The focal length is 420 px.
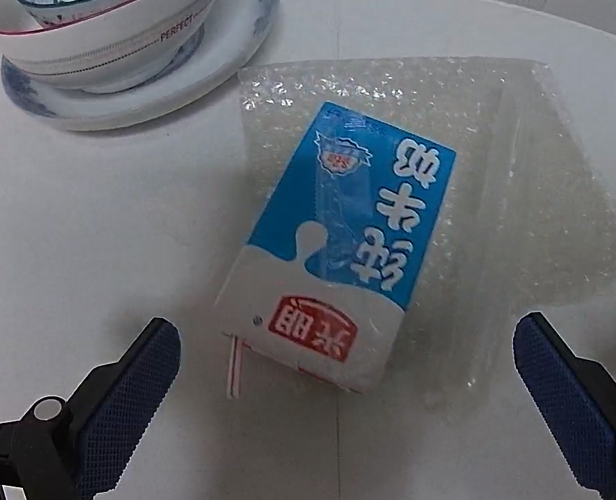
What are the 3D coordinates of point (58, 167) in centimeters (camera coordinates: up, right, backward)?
(4.5, -15.0, -21.3)

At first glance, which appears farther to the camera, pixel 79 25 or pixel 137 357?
pixel 79 25

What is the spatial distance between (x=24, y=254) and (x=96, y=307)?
0.059 metres

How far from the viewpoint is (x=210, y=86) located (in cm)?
21.0

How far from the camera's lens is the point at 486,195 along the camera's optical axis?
21.5cm

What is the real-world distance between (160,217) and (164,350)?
0.115 meters

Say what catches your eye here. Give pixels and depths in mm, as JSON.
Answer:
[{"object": "plate", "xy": [241, 36], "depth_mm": 222}]

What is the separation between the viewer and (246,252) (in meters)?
0.151

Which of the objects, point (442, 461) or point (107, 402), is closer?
point (107, 402)

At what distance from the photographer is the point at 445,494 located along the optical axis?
160 mm

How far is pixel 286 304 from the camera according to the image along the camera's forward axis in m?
0.144

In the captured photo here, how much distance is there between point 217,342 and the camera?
18.4 centimetres

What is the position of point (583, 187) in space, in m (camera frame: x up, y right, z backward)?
(0.037, 0.177, -0.224)

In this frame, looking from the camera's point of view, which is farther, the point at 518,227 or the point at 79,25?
the point at 518,227

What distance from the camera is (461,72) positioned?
0.250 m

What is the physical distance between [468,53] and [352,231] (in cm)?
20.3

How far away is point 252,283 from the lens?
14.6cm

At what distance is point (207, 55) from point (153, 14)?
0.060 metres
